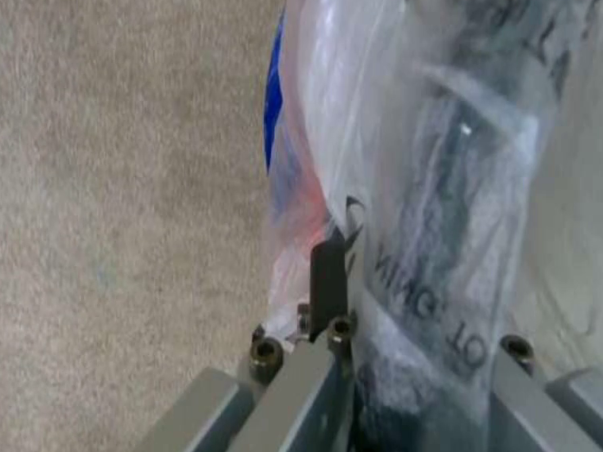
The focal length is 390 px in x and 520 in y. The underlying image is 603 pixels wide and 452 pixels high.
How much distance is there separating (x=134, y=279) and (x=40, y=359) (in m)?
0.099

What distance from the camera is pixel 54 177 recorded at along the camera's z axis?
365 mm

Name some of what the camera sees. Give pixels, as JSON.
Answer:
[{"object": "bag-covered bin wall", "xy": [454, 187]}]

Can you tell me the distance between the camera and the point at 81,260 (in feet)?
1.224

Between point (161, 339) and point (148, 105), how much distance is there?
17.1 centimetres

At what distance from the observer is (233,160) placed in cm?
39.3

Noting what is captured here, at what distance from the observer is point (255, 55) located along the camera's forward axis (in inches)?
15.35

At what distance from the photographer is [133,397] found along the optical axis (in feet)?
1.281

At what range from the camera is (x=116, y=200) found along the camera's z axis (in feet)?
1.232

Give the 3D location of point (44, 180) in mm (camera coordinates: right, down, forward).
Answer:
(-232, -30, 364)

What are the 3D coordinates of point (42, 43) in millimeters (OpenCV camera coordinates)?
(-228, -121, 357)

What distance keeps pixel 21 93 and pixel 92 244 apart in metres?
0.114

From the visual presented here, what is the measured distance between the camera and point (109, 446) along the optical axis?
1.277ft

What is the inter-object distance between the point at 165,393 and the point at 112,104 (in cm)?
21.6

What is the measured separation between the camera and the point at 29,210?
363mm
